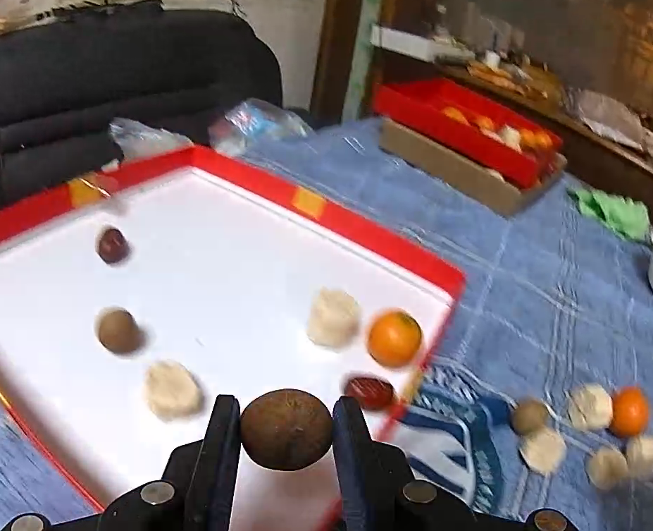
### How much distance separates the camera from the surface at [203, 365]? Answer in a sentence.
The surface at [203, 365] appears at a camera distance of 210 mm.

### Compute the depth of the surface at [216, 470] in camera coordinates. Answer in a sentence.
The z-distance from the camera to the surface at [216, 470] is 81 mm.

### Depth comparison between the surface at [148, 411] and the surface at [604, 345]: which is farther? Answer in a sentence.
Comparing the surface at [604, 345] and the surface at [148, 411], the more distant object is the surface at [604, 345].

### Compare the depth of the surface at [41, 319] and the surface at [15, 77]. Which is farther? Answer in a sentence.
When the surface at [41, 319] and the surface at [15, 77] are compared by camera distance, the farther is the surface at [15, 77].

